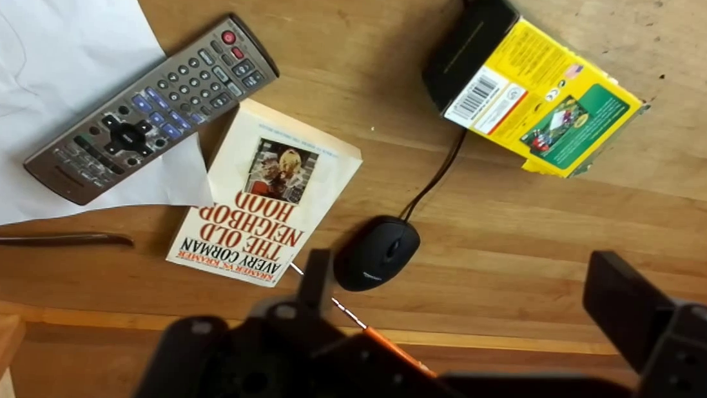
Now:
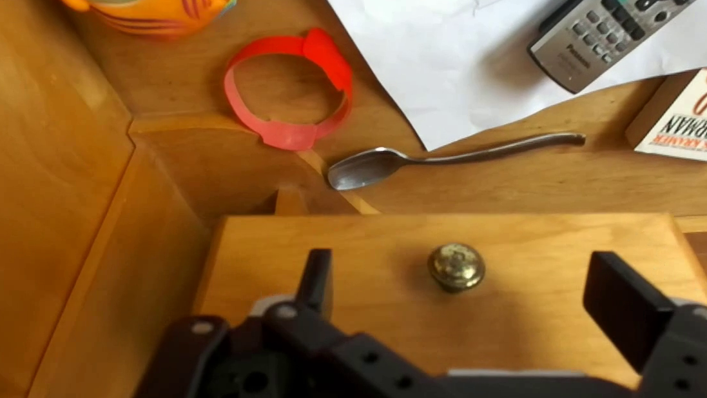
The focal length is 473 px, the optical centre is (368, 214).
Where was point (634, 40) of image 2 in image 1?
[117, 174]
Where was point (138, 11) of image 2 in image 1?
out of view
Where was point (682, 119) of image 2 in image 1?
[194, 241]
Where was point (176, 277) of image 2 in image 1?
out of view
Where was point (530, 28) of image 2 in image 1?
[43, 144]
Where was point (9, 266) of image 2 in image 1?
out of view
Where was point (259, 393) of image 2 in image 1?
on the gripper
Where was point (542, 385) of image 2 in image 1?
on the gripper
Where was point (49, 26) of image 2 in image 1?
out of view
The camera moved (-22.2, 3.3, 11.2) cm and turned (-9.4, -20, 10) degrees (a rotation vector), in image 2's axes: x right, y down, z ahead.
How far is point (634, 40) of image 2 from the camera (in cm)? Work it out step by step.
In image 1: (117, 174)
Lens distortion: small
Corrected for the turn = (117, 174) rotated by (9.4, 20, -10) degrees = (290, 130)
Shift in x = 290 - 634 = -344 px
Pixels from centre = 290 - 368 = -78 px
Depth = (focal length · move right - pixels from centre · move ahead) / shift = (473 · (-22.2) - (-78) · 11.2) / (-344) = (-10500.6 - (-873.6)) / (-344) = -9627 / (-344) = 28.0 cm
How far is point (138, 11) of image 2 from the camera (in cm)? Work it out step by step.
In image 1: out of view, so can't triangulate
Estimated depth ≈ 23.1 cm
